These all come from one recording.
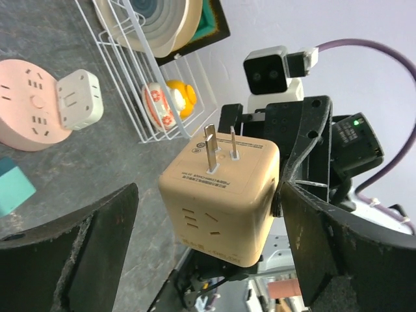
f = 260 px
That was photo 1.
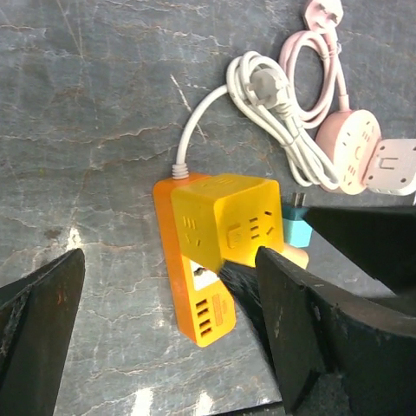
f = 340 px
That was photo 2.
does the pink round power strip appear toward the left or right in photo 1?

Left

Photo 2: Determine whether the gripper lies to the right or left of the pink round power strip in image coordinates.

Left

